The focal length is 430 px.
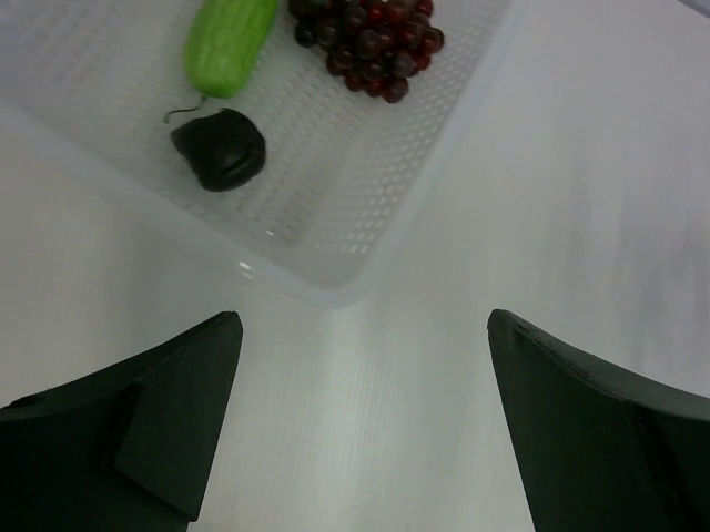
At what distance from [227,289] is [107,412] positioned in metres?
0.28

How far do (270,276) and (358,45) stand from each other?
19.0cm

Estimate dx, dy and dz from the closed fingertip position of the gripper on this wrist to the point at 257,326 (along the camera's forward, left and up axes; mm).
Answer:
(201, 84, -29)

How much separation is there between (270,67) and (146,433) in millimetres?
341

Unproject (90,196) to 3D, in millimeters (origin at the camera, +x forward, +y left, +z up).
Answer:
(314, 197, 51)

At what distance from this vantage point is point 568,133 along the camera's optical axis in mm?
477

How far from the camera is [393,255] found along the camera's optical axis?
0.932 feet

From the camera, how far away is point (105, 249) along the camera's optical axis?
1.033 feet

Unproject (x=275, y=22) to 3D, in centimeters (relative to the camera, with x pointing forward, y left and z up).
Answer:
(36.3, 7.2, 20.6)

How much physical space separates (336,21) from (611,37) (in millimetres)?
381

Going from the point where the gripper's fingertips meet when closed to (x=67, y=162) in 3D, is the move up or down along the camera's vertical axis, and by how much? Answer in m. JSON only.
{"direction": "up", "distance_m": 0.073}

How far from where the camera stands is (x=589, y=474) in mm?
83

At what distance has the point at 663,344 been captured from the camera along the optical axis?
51.0 cm

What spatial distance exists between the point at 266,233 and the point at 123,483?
285 millimetres

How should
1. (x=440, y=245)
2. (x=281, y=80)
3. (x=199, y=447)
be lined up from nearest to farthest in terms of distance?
(x=199, y=447) < (x=281, y=80) < (x=440, y=245)

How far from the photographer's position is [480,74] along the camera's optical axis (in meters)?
0.32

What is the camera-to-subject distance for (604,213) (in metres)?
0.49

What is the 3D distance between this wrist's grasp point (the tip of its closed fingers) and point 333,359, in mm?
230

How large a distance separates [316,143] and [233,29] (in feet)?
0.35

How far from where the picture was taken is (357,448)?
373mm

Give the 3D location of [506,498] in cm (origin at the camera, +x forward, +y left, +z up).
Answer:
(42.3, -14.4, -22.8)

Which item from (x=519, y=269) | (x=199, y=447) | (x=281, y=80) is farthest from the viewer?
(x=519, y=269)

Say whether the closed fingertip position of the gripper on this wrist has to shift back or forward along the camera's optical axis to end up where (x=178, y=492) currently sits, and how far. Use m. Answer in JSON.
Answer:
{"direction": "back", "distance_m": 0.048}

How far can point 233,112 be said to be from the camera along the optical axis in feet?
0.98

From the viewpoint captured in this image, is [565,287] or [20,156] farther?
[565,287]

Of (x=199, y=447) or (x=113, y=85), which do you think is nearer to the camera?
(x=199, y=447)

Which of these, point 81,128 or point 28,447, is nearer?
point 28,447
